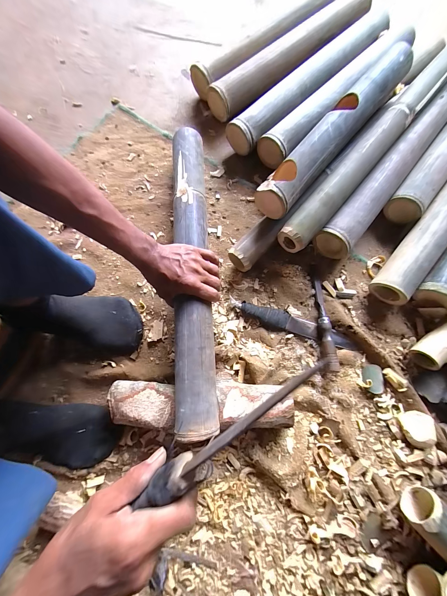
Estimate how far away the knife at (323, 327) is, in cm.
48.5
